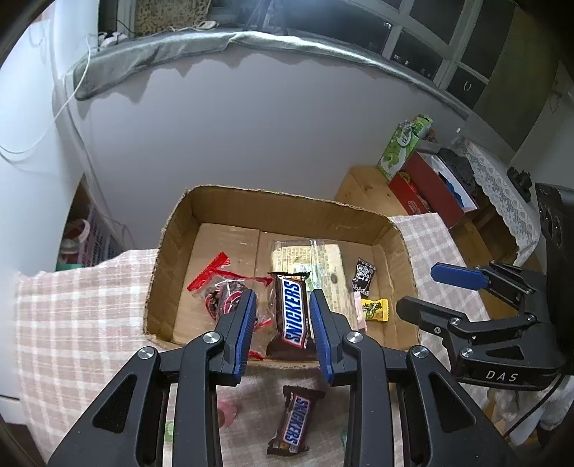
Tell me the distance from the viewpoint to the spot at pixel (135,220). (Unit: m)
That's 0.700 metres.

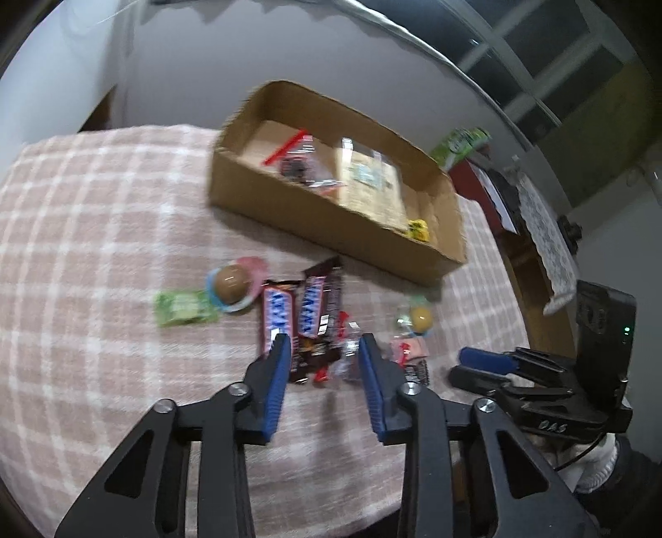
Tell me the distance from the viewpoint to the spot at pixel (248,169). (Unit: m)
That's 0.160 metres.

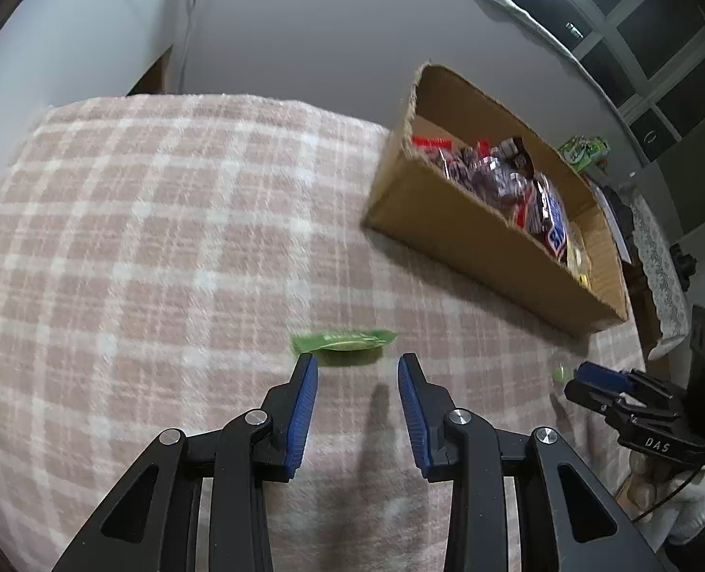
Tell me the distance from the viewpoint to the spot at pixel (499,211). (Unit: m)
That's 0.168 metres.

